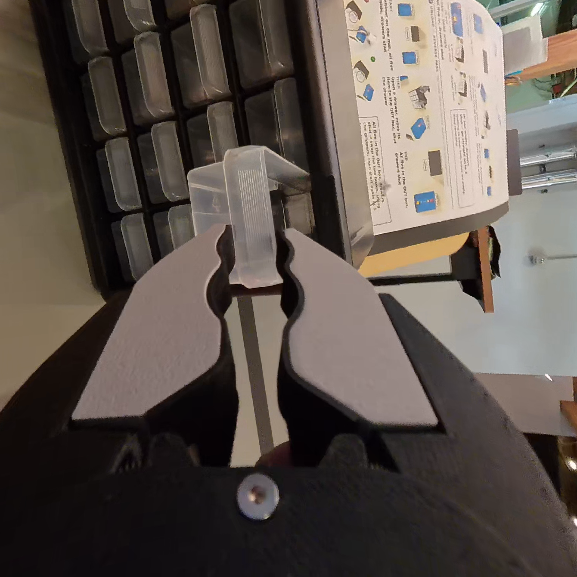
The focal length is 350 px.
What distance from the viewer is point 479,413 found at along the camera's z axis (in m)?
0.07

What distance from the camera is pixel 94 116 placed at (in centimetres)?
25.4

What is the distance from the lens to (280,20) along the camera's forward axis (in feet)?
0.61

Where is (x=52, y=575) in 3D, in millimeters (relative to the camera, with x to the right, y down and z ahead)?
(-29, 34, 43)

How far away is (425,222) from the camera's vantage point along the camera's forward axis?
1.494ft

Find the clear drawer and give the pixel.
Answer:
(236,198)

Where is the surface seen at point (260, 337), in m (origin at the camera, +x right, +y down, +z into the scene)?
(-0.052, 0.078, 0.589)

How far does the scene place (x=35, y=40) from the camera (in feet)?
0.78

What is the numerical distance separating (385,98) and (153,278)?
0.41m

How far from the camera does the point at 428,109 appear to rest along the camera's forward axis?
0.43 m

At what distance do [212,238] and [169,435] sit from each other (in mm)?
67

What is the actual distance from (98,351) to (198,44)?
21.3 cm

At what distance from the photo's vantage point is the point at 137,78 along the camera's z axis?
233mm

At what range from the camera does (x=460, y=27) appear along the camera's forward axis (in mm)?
440
